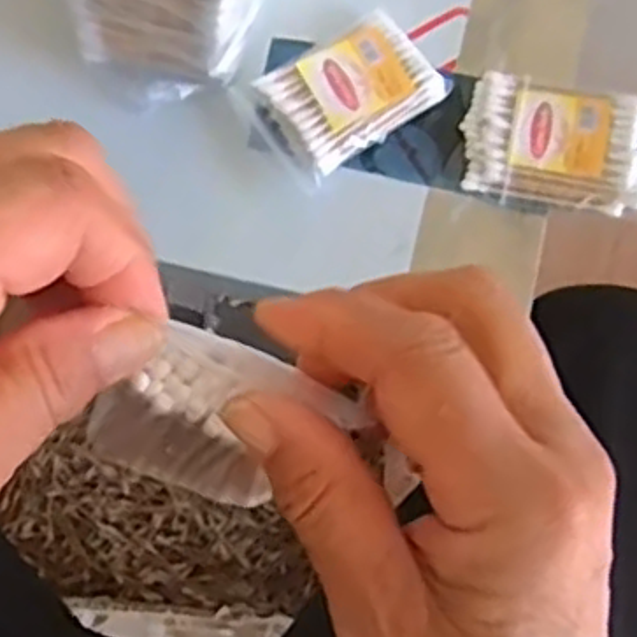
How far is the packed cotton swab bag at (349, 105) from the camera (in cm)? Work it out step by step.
Endpoints: (272, 141), (417, 48)
Physical size ≈ 8.1 cm
Size in pixels = √((417 - 272)² + (141 - 48)²) = 172 px
Focal length ≈ 1010 px
Depth = focal length × physical size / size in pixels = 1010 × 8.1 / 172 = 47.6 cm
